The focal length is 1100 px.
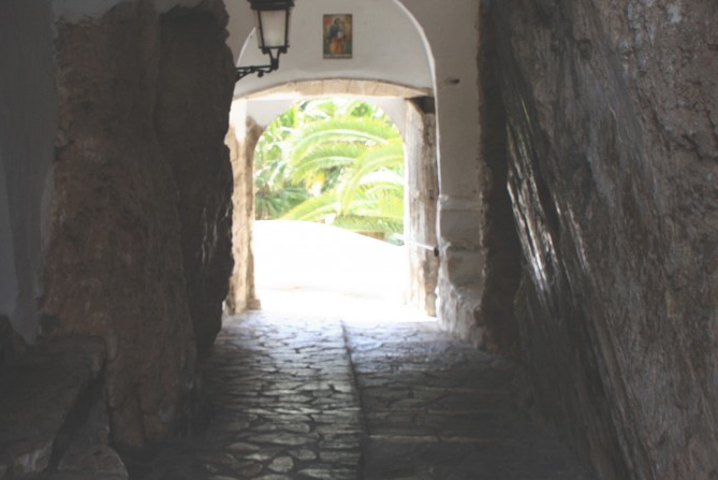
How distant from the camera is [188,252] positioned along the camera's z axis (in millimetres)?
7111

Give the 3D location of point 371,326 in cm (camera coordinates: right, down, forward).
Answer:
(11, 76, 959)

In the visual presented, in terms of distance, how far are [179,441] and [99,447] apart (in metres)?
1.38

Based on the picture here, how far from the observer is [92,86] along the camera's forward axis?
212 inches

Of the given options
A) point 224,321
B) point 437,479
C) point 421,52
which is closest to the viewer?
point 437,479

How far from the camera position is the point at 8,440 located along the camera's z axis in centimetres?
384

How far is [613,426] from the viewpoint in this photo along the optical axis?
14.1 feet

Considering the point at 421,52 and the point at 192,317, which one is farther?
the point at 421,52

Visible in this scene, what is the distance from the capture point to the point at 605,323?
391 centimetres

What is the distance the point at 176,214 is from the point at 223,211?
2.09 metres

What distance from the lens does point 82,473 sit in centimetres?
400

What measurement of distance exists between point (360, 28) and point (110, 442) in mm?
7683

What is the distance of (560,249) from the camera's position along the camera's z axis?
4.51 m

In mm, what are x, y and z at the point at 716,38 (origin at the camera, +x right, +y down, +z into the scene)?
(1013, -573, 3127)

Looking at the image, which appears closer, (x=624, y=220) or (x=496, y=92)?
(x=624, y=220)

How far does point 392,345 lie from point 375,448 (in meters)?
2.98

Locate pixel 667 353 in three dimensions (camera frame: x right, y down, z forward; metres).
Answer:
(0.96, 0.36, 3.48)

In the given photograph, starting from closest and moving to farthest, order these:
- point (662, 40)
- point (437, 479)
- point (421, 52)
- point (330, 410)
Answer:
1. point (662, 40)
2. point (437, 479)
3. point (330, 410)
4. point (421, 52)

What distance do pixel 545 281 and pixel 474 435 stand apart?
1.14 m

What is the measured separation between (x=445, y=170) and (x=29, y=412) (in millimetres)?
6533

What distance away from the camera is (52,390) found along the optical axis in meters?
4.43

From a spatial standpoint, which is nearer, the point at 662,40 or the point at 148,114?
the point at 662,40

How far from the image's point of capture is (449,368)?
7507 millimetres
